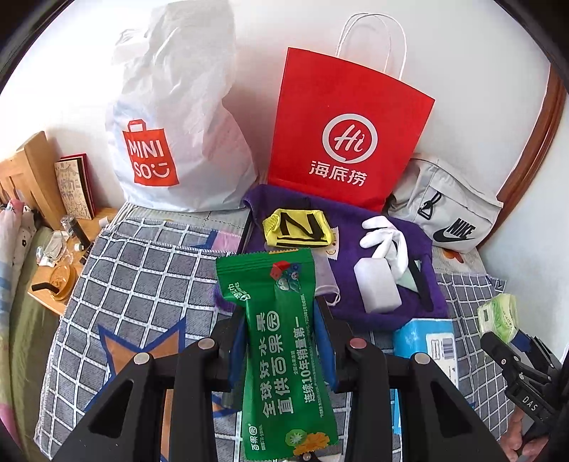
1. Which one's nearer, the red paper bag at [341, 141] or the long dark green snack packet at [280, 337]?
The long dark green snack packet
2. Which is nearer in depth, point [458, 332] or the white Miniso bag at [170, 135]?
The white Miniso bag at [170, 135]
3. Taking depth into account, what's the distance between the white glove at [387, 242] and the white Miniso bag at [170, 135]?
343 millimetres
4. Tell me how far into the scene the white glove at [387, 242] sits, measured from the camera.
323 millimetres
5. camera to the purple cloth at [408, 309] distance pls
298 millimetres
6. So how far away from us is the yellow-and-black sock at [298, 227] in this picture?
330 millimetres
